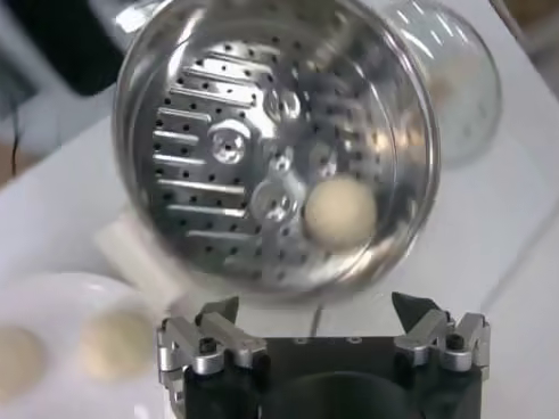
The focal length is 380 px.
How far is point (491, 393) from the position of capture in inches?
18.41

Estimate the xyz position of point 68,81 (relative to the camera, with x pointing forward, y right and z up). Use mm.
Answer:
(957, -519, 316)

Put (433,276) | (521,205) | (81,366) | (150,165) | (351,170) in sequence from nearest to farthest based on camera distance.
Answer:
(150,165) < (351,170) < (81,366) < (433,276) < (521,205)

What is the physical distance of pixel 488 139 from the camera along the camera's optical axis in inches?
25.16

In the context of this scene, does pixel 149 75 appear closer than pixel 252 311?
Yes

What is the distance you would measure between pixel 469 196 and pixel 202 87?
1.578ft

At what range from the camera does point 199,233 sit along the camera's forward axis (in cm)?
36.3

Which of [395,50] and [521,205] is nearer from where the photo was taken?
[395,50]

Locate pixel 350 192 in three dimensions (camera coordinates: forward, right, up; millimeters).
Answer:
(367, 70, 16)

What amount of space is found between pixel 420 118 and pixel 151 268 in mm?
291

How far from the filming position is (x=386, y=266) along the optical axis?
328 millimetres

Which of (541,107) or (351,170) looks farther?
(541,107)

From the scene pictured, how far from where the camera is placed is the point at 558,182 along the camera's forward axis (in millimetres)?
677

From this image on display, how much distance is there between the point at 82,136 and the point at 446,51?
589mm

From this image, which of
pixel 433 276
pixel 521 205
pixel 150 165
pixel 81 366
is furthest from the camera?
pixel 521 205

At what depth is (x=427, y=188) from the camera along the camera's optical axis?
356mm

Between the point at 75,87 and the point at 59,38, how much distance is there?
0.13 metres

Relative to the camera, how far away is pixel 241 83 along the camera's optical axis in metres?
0.39

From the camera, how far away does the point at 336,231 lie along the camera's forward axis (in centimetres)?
35.7

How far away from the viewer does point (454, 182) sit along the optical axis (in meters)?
0.62

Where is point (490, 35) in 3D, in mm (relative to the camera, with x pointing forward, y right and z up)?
(670, 389, 320)

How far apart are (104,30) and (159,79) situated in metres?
0.70

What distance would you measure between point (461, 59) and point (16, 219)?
28.13 inches
